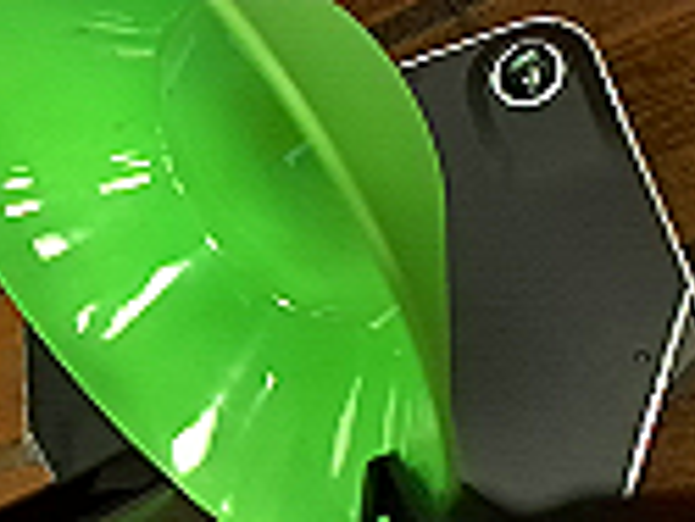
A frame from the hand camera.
Input: Tell me the distance from the viewpoint to the bright green shallow plastic bowl at <180, 224>.
Output: 19.8 cm
Input: How far is pixel <636, 430> located from the bright green shallow plastic bowl at <180, 224>?
Output: 33.4 cm
Input: Find the distance between pixel <636, 430> and the camera.
Output: 35.4 cm
